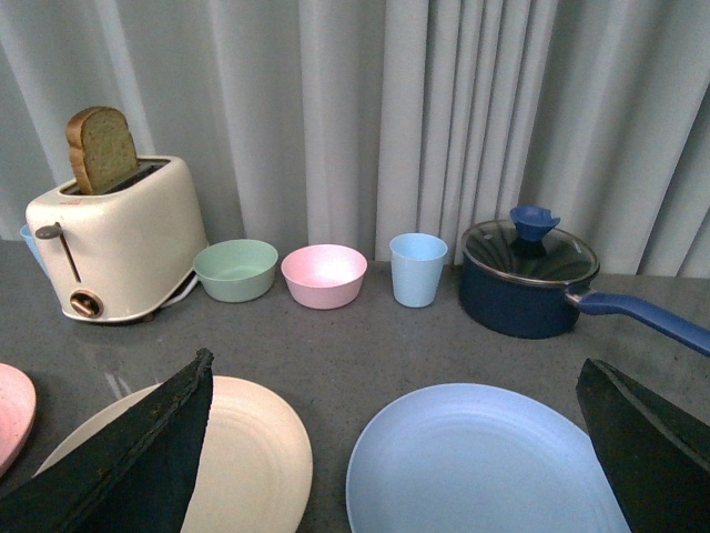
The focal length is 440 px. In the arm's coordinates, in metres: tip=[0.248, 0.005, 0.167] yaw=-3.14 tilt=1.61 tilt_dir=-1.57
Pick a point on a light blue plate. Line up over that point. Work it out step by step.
Light blue plate: at (467, 458)
Going straight down, the gripper lands: below the picture
Gap right in the picture ≈ 0.083 m
Gap up in the picture ≈ 0.192 m
Picture right, in the arm's axes = (cos(yaw), sin(yaw)) = (cos(-3.14), sin(-3.14)) = (-1.000, -0.002)
Picture up, in the arm's axes = (-sin(yaw), cos(yaw)) = (0.002, -1.000)
Move = gap right * picture right + gap up * picture up = 0.083 * (-1.000, -0.002) + 0.192 * (0.002, -1.000) = (-0.083, -0.192) m
New position = tip + move = (0.248, 0.005) + (-0.083, -0.192) = (0.165, -0.187) m
Distance to move = sqrt((-0.083)^2 + (-0.192)^2) = 0.209 m
Lined up to begin with (within 0.02 m)? 0.209 >= 0.02, so no
